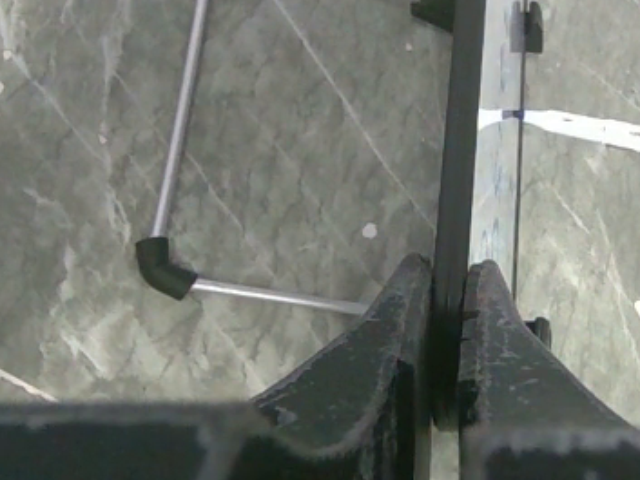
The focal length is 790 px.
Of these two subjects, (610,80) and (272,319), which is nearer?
(272,319)

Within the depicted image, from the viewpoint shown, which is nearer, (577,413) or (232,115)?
(577,413)

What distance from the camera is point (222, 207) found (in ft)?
1.034

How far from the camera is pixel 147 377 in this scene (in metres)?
0.291

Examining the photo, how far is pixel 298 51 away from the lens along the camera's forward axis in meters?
0.347

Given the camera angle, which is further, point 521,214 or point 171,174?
point 521,214

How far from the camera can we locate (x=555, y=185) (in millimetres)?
388

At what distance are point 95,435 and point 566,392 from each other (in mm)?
58

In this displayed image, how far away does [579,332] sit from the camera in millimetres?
371

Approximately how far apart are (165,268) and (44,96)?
0.075 m

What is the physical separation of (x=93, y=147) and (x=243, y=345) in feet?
0.295

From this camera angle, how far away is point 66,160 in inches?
11.75

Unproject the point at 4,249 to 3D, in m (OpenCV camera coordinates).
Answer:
(-0.101, 0.002, 0.284)

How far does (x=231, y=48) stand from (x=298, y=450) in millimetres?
307

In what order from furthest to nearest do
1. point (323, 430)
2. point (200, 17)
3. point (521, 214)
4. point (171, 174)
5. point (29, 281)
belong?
point (521, 214), point (200, 17), point (171, 174), point (29, 281), point (323, 430)

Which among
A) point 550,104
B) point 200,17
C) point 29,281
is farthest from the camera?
point 550,104

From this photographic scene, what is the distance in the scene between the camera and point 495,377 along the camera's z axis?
0.286ft

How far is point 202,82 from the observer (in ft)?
1.067

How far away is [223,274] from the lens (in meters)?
0.309

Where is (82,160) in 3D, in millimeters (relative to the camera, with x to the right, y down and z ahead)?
(-82, -29, 300)

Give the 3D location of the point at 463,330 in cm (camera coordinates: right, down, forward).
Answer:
(2.0, 1.2, 10.6)

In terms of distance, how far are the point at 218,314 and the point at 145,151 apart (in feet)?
0.219

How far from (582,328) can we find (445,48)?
155 millimetres
